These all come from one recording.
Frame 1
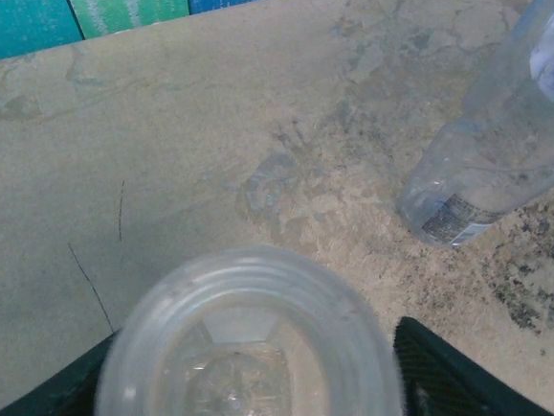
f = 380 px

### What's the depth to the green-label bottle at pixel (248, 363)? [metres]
About 0.104 m from the camera.

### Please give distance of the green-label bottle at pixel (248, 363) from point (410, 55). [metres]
It comes to 0.300 m.

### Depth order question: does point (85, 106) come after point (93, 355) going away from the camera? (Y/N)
Y

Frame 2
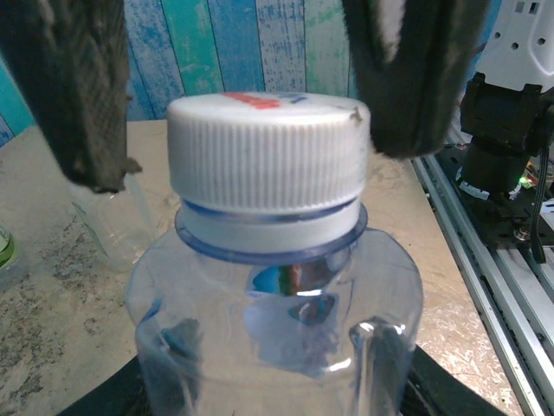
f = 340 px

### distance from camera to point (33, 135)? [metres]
It's 0.644 m away.

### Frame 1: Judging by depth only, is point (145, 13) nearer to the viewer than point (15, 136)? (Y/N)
N

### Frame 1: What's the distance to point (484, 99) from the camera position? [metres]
It's 0.159 m away.

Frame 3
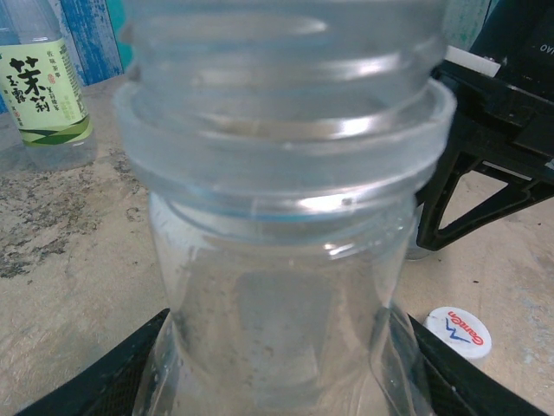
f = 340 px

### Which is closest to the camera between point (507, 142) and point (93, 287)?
Should be point (507, 142).

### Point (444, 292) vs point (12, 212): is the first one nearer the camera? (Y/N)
Y

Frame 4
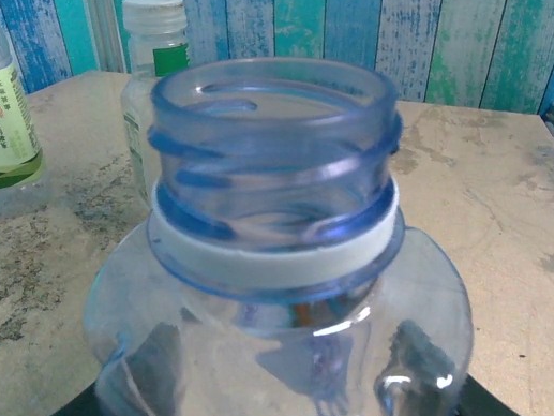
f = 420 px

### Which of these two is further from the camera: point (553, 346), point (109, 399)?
I'd go with point (553, 346).

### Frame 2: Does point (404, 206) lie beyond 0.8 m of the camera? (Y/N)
N

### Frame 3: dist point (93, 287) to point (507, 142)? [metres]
Close to 0.245 m.

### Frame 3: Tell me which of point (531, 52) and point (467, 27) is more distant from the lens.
Point (467, 27), it's more distant.

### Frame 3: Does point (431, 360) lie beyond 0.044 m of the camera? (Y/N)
Y

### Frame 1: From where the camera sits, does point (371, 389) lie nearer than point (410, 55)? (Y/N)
Y

